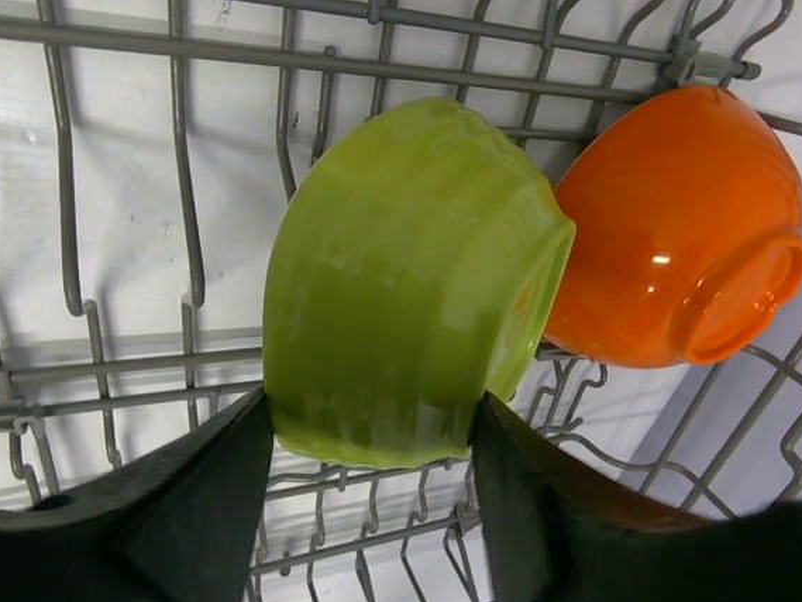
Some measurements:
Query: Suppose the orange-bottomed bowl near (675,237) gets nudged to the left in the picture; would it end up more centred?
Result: yes
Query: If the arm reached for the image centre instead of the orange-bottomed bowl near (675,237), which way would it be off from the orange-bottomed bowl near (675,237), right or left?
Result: left
